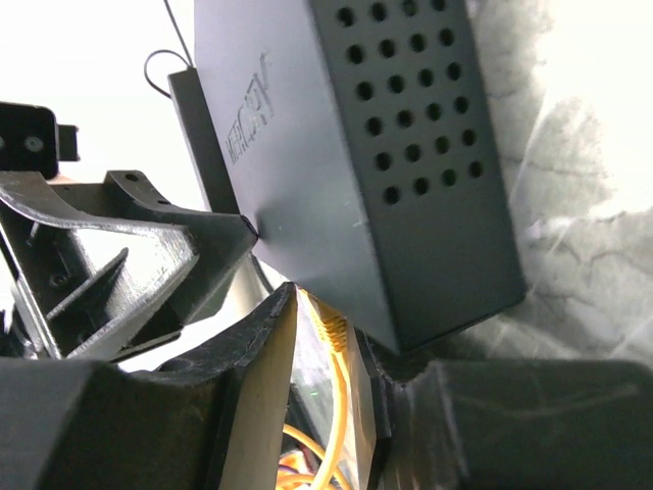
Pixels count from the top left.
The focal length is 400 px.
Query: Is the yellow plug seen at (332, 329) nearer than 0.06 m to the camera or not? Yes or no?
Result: No
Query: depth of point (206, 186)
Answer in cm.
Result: 28.0 cm
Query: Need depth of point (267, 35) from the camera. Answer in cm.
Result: 7.5 cm
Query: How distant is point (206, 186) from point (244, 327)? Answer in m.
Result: 0.202 m
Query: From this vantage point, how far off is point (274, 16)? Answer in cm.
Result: 6.7 cm
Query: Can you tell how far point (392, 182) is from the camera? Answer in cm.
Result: 5.8 cm
